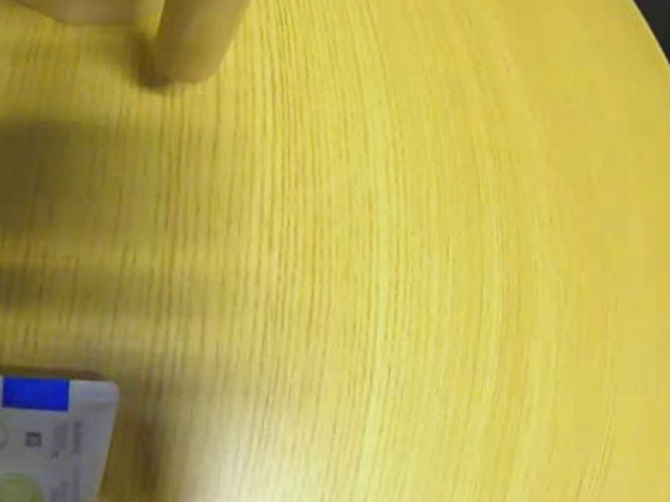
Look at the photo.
Operator: Tell me the distance from the viewpoint to pixel <484, 497>. (Unit: m) Roughly is fine. Just the number.
Robot: 0.20
Operator: How far into the scene is pixel <331, 148>, counting from the camera in m? Roughly is fine. Just the number.
Robot: 0.19
Operator: So how far away from us is pixel <163, 266> in this picture in m? Roughly is fine. Just the number.
Robot: 0.16
Operator: how far away is pixel <341, 413> from the camera in this shot
(Unit: m) Roughly is fine. Just the number.
Robot: 0.17
Operator: Distance, pixel <341, 413> to pixel <484, 497> in m? Roughly is fine. Just the number.
Robot: 0.08
Operator: Are the camera and pixel <302, 473> separated by more than 0.1 meters?
Robot: Yep
Operator: From the camera, how far is pixel <187, 396> in m? Roughly is fine. Just the number.
Robot: 0.15
Operator: Camera-to-pixel <5, 343> range in m? Roughly is fine. Just the number.
Robot: 0.13
